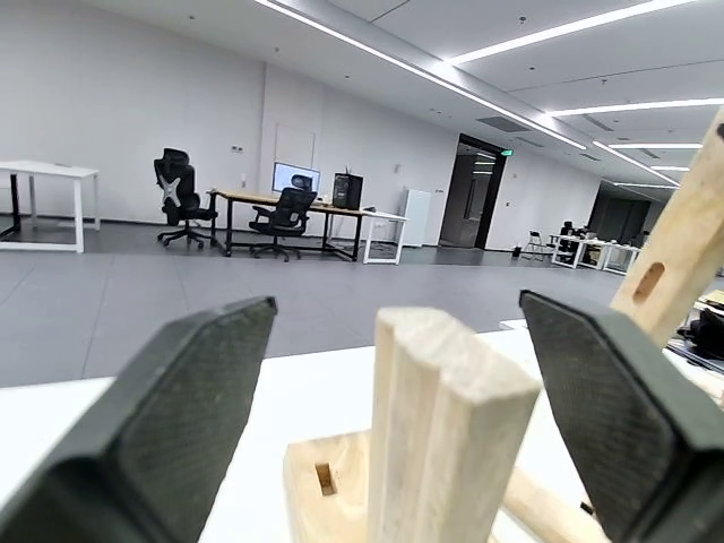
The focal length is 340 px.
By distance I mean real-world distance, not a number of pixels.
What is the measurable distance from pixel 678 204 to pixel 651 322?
63 mm

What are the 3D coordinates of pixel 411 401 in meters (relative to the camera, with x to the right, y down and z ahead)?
(0.010, 0.036, 0.111)

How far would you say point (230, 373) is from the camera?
0.245ft

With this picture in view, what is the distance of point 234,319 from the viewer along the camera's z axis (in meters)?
0.077

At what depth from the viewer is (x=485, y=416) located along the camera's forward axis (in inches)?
3.65

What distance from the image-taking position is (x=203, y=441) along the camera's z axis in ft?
0.214

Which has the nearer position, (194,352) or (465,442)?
(194,352)

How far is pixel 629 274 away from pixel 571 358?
0.166 m

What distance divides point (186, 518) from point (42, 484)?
2.7 cm

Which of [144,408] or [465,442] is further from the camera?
[465,442]

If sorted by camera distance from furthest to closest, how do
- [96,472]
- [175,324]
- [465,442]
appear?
[465,442] > [175,324] > [96,472]

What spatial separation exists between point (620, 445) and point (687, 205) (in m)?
0.173

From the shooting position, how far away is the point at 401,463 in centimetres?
11.7

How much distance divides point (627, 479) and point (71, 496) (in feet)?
0.274

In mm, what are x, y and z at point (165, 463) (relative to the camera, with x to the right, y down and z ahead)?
(-35, 28, 56)

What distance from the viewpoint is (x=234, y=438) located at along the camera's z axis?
0.078 m

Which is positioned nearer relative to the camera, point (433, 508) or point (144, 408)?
point (144, 408)

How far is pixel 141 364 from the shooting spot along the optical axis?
5.8 cm

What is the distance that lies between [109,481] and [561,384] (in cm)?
8.4

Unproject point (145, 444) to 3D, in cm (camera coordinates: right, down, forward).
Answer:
(-3.5, 2.3, 5.2)

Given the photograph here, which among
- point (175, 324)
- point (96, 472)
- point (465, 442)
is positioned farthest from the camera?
point (465, 442)

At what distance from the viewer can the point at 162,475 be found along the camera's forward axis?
55 mm

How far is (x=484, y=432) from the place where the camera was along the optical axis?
0.310ft
